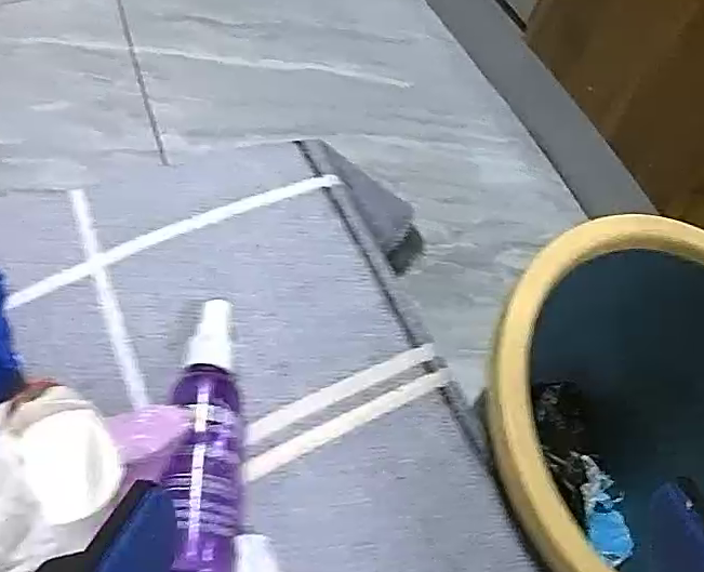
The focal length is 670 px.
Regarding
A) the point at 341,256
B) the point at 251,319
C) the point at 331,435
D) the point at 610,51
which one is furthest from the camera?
the point at 610,51

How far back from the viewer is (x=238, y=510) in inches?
9.92

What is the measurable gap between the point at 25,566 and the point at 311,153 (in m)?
0.279

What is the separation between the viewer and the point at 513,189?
74.4 cm

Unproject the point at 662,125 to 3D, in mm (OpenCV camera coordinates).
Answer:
(306, -163, 597)

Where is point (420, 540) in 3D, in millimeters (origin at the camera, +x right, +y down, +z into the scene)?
(29, 112, 276)

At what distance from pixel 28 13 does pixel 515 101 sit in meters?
0.658

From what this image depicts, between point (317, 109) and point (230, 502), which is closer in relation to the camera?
point (230, 502)

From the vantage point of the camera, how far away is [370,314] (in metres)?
0.334

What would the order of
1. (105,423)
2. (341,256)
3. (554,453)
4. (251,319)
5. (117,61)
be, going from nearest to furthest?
(105,423)
(251,319)
(341,256)
(554,453)
(117,61)

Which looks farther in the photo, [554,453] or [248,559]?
[554,453]

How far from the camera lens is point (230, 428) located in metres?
0.265

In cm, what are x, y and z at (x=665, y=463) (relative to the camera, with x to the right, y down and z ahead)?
(25.4, 14.4, 48.4)

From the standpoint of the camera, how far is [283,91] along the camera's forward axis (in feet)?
2.491

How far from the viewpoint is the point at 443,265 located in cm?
66.4

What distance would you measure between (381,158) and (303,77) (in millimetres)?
153

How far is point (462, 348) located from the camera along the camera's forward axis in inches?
24.17

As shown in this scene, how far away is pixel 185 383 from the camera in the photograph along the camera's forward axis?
271mm

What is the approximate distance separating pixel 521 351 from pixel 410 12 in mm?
748

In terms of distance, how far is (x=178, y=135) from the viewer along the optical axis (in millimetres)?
689

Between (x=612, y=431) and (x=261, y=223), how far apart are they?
1.146 ft

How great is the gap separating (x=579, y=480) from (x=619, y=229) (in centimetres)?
20.3

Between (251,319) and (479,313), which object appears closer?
(251,319)
